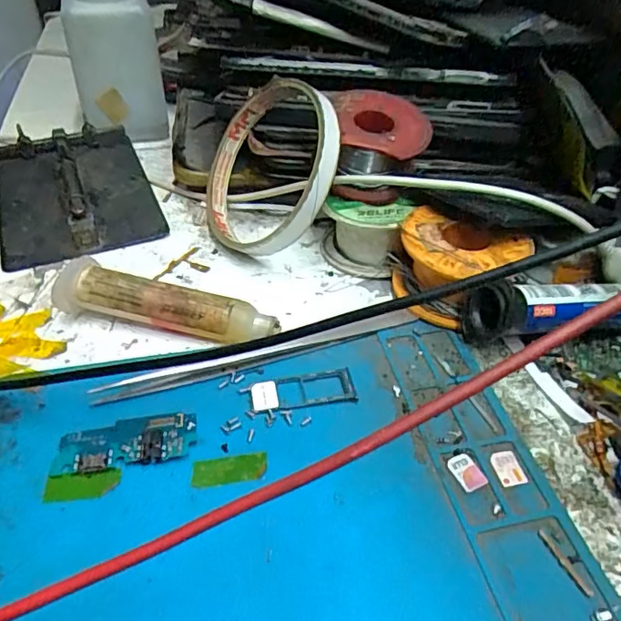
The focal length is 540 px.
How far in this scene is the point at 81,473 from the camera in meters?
0.174

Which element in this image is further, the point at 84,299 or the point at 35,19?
the point at 35,19

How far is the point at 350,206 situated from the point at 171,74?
223 millimetres

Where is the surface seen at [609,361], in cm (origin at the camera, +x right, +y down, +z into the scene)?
(11.9, 2.0, 21.6)

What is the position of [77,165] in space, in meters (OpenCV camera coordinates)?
(-0.138, -0.086, 0.320)

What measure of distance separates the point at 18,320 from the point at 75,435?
73 millimetres

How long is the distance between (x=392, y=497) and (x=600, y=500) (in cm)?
6.7

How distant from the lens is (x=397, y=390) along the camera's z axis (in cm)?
20.1

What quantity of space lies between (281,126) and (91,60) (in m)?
0.147

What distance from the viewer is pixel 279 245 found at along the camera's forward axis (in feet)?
0.803

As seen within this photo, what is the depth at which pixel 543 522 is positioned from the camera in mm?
166

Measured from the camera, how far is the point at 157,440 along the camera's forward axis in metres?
0.181

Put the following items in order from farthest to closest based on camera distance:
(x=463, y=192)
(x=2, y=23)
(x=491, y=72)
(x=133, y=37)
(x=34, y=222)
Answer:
(x=2, y=23) > (x=133, y=37) > (x=34, y=222) > (x=491, y=72) > (x=463, y=192)

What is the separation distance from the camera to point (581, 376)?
0.210 meters

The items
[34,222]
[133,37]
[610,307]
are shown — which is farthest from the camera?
[133,37]

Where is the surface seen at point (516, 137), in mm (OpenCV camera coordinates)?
(100, -84, 262)

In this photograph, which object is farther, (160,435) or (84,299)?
(84,299)

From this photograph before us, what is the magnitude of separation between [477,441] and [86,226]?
0.202m

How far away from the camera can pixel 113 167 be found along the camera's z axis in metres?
0.323

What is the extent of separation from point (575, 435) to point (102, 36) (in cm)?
33.2

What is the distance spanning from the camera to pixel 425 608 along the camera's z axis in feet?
0.493

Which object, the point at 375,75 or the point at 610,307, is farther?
the point at 375,75

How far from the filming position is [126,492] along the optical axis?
6.74 inches
